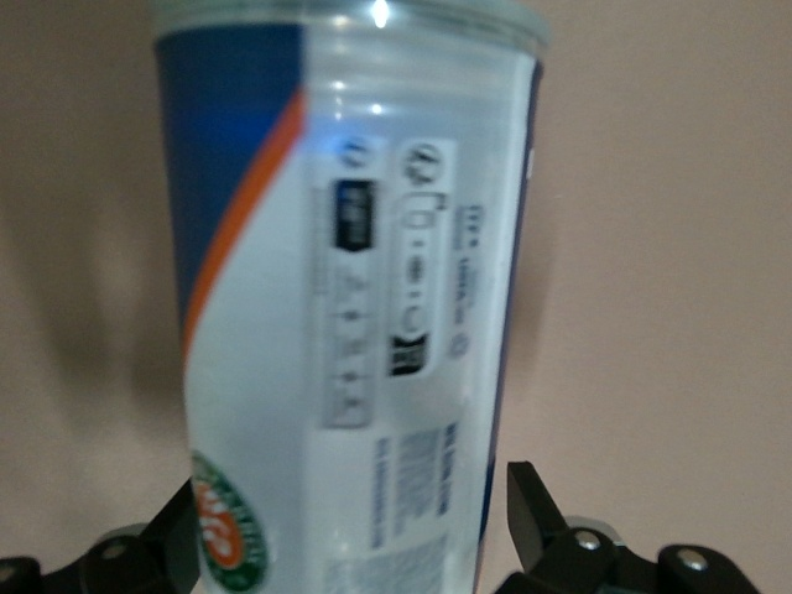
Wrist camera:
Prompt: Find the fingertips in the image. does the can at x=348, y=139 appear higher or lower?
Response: The can at x=348, y=139 is higher in the image.

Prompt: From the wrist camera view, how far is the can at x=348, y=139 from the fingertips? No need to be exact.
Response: 12 centimetres, roughly.

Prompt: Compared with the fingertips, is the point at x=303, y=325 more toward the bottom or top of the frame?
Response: The point at x=303, y=325 is closer to the top edge than the fingertips.

